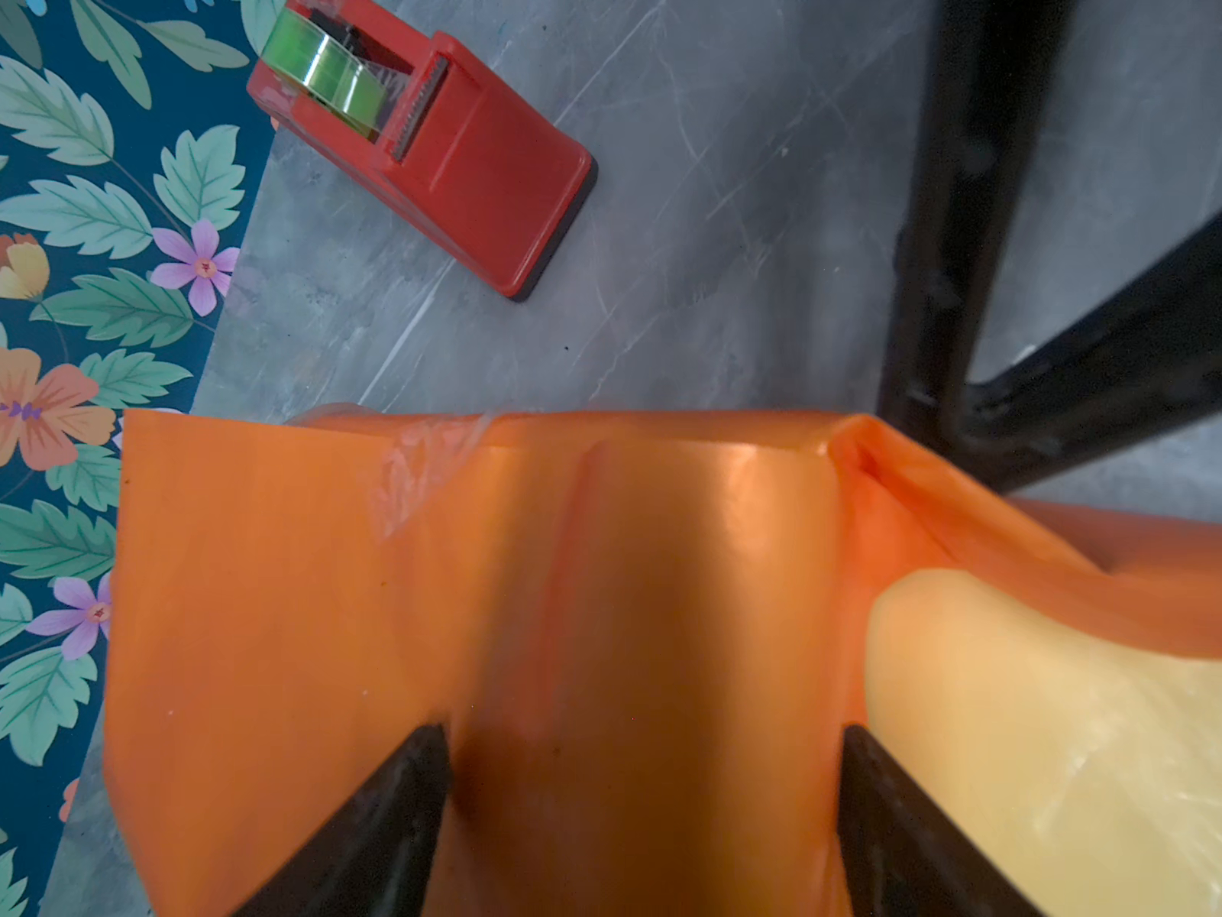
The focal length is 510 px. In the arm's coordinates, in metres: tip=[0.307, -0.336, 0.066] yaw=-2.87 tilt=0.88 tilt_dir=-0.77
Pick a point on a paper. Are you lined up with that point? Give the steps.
Paper: at (274, 594)
Going straight down, the gripper lands at: (640, 761)
Offset right in the picture ≈ -0.091 m
Offset up in the picture ≈ 0.030 m
Picture right, in the arm's axes = (cos(yaw), sin(yaw)) = (cos(-2.87), sin(-2.87)) = (-0.963, -0.268)
Picture up, in the arm's axes = (-sin(yaw), cos(yaw)) = (0.268, -0.963)
Move = offset right * picture right + offset up * picture up = -0.091 * (-0.963, -0.268) + 0.030 * (0.268, -0.963) = (0.096, -0.005) m
Goal = tip + move = (0.307, -0.336) + (0.096, -0.005) = (0.403, -0.341) m
Distance to move = sqrt(0.096^2 + (-0.005)^2) = 0.096 m
Lined up (within 0.02 m)? 0.096 >= 0.02, so no
